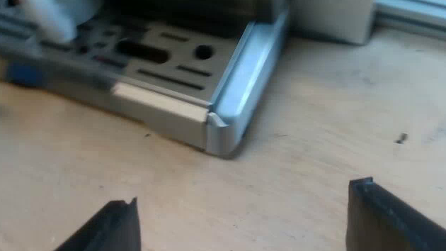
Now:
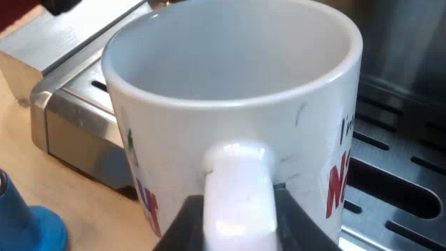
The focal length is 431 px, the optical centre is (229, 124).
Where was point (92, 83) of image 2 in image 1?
out of view
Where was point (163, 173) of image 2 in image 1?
out of view
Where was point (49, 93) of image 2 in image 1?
out of view
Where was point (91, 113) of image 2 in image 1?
out of view
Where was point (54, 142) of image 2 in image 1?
out of view
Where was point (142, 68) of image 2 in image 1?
out of view
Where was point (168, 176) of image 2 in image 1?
out of view
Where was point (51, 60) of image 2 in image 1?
out of view
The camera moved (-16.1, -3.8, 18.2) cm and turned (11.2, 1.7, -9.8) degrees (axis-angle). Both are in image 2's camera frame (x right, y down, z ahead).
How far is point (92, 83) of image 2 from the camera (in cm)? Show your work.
Same point in image 1: out of view, so can't triangulate
Depth ~ 27.8 cm
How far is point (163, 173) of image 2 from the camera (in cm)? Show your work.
Same point in image 1: out of view, so can't triangulate
Depth ~ 13.2 cm
